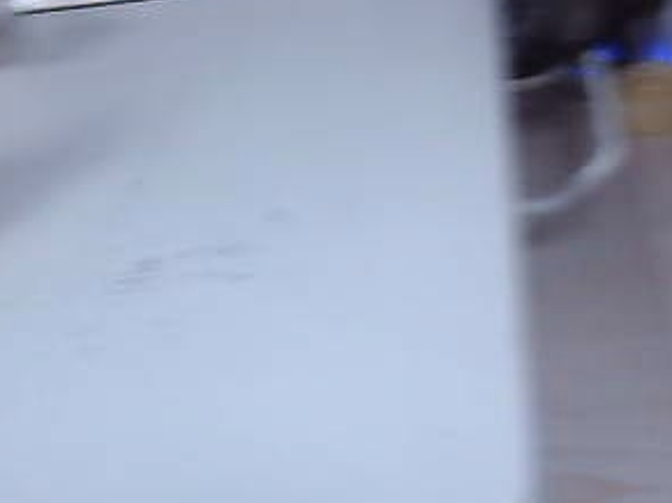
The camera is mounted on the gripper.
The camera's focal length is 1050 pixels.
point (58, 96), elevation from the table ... 0.0 cm.
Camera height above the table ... 15.4 cm.
